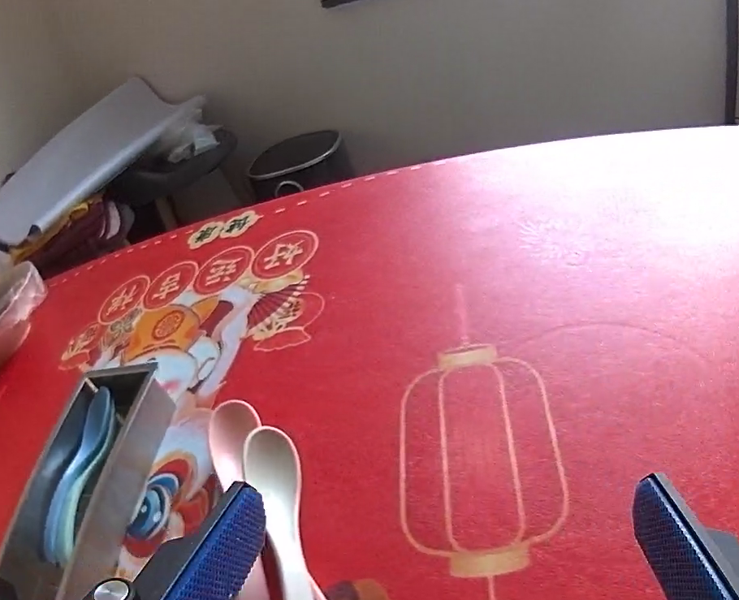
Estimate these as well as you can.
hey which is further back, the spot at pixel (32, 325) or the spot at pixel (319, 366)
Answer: Of the spot at pixel (32, 325) and the spot at pixel (319, 366), the camera is farther from the spot at pixel (32, 325).
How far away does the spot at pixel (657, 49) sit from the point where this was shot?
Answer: The camera sees the spot at pixel (657, 49) at a depth of 1022 mm.
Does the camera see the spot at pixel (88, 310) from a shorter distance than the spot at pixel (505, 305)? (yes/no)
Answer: No.
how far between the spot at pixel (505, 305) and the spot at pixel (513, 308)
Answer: Measured point to point, the spot at pixel (505, 305) and the spot at pixel (513, 308) are 7 mm apart.
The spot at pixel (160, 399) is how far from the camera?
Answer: In this image, the depth of the spot at pixel (160, 399) is roughly 352 mm.
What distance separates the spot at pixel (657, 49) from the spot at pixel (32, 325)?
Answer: Straight-line distance, the spot at pixel (657, 49) to the spot at pixel (32, 325): 1442 mm.
